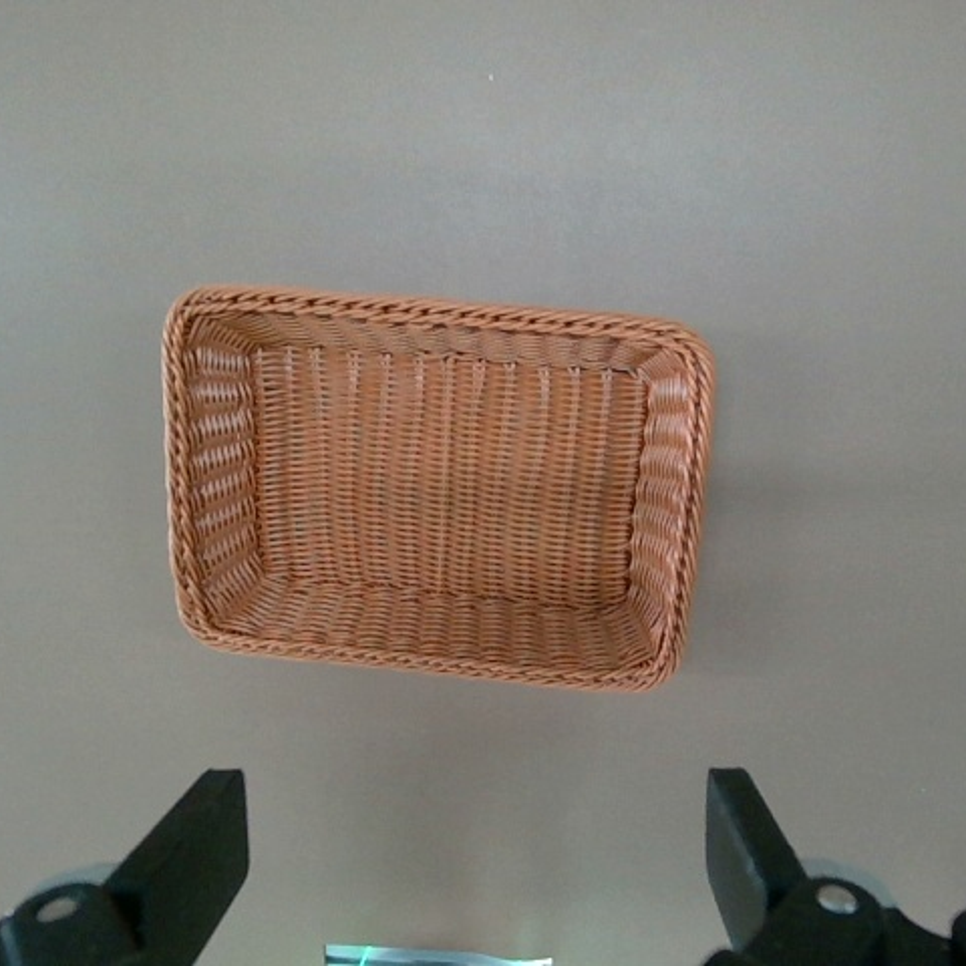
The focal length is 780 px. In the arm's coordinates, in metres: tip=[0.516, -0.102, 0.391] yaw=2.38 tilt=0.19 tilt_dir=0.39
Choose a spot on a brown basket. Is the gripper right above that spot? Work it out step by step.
Brown basket: at (431, 306)
Where the gripper would land: (554, 435)
Offset right in the image ≈ -0.065 m
Offset up in the image ≈ 0.091 m
Image right, in the arm's axes = (cos(yaw), sin(yaw)) = (cos(2.38), sin(2.38)) = (-0.724, 0.690)
Image up, in the arm's axes = (-sin(yaw), cos(yaw)) = (-0.690, -0.724)
Move = offset right × image right + offset up × image up = -0.065 × (-0.724, 0.690) + 0.091 × (-0.690, -0.724) = (-0.016, -0.111) m
Target = tip + move = (0.516, -0.102) + (-0.016, -0.111) = (0.500, -0.213) m
Length of the move = √((-0.016)² + (-0.111)²) = 0.112 m
Lined up (within 0.02 m)? 0.112 ≥ 0.02, so no
